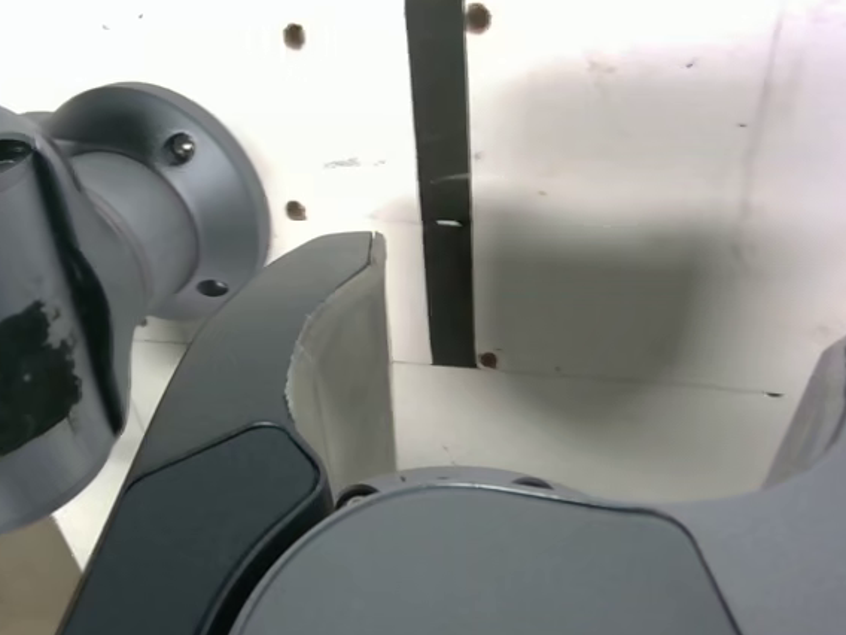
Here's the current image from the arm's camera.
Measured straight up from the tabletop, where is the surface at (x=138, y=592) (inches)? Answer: Relative to the tabletop, the height of the surface at (x=138, y=592) is 7 inches.
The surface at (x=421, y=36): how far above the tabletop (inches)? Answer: Measured up from the tabletop, the surface at (x=421, y=36) is at 0 inches.
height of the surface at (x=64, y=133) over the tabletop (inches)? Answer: The surface at (x=64, y=133) is 1 inch above the tabletop.
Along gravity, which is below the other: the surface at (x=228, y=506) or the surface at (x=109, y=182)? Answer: Of the surface at (x=228, y=506) and the surface at (x=109, y=182), the surface at (x=109, y=182) is lower.
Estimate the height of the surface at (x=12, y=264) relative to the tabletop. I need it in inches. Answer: Relative to the tabletop, the height of the surface at (x=12, y=264) is 4 inches.
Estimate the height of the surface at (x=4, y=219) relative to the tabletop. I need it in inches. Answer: Relative to the tabletop, the height of the surface at (x=4, y=219) is 4 inches.
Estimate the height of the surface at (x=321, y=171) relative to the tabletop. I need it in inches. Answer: The surface at (x=321, y=171) is 0 inches above the tabletop.
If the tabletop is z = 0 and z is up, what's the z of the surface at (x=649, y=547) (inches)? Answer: Relative to the tabletop, the height of the surface at (x=649, y=547) is 7 inches.
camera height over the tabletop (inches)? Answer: The lens's height over the tabletop is 8 inches.
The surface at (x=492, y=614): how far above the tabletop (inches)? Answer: Measured up from the tabletop, the surface at (x=492, y=614) is at 7 inches.
